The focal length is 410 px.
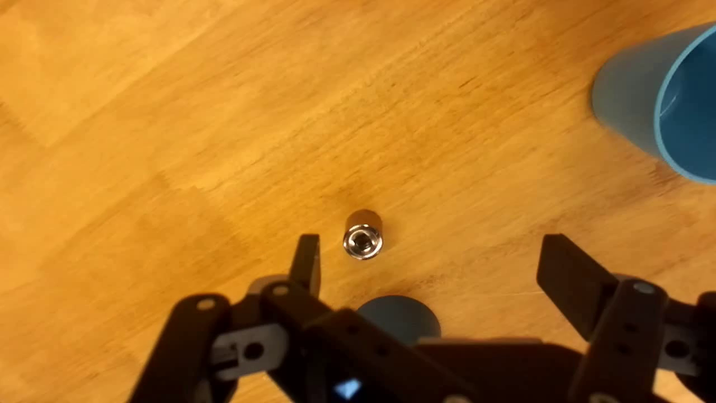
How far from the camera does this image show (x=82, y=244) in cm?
32.0

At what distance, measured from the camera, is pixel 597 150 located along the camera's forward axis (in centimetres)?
27.5

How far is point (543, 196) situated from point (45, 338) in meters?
0.42

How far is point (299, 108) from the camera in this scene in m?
0.28

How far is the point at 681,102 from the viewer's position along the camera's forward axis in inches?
10.15

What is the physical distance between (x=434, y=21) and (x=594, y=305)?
19.4 centimetres

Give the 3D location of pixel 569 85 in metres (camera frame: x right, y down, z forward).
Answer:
(0.135, -0.075, 0.262)

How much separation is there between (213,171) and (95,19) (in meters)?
0.12

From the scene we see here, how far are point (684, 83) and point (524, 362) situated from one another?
0.26 metres

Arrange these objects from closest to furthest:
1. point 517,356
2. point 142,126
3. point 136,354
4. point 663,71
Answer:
1. point 517,356
2. point 663,71
3. point 142,126
4. point 136,354

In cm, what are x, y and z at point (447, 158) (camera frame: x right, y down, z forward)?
(6.1, -3.1, 28.2)

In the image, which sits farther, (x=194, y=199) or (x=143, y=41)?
(x=194, y=199)

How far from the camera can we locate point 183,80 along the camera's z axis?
273mm

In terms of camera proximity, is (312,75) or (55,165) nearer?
(312,75)

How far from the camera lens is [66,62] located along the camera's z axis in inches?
10.76

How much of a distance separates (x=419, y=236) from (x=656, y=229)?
16.7 centimetres

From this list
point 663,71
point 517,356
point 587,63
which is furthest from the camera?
point 587,63

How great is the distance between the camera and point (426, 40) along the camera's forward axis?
10.14 inches

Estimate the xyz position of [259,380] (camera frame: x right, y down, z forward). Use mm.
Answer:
(-86, 153, 355)

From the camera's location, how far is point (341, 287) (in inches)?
12.61

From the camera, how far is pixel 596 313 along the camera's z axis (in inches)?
4.97

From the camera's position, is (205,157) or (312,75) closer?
(312,75)

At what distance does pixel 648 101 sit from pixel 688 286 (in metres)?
0.19
